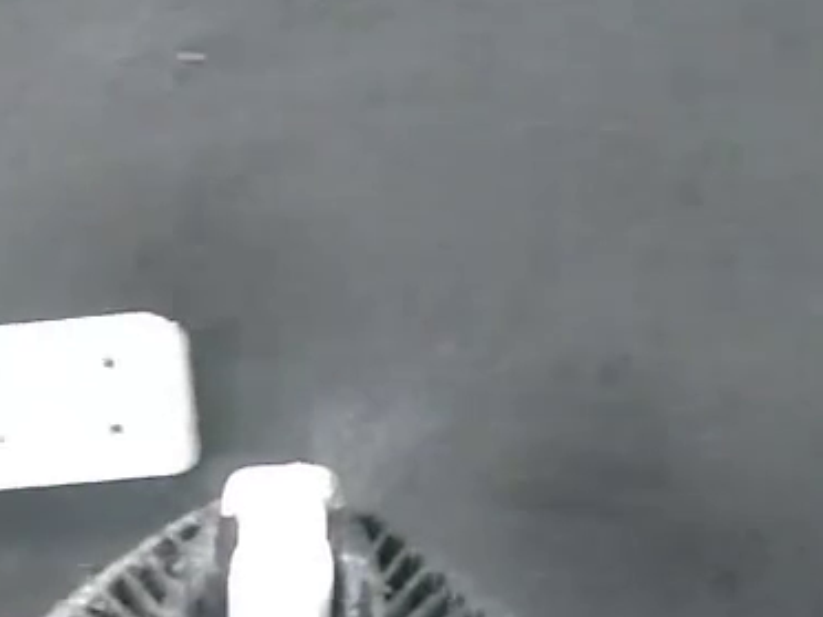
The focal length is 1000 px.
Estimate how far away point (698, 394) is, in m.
0.193
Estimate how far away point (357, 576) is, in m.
0.118
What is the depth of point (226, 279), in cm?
20.1
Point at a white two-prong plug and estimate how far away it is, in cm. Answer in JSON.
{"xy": [279, 576], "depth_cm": 11.7}
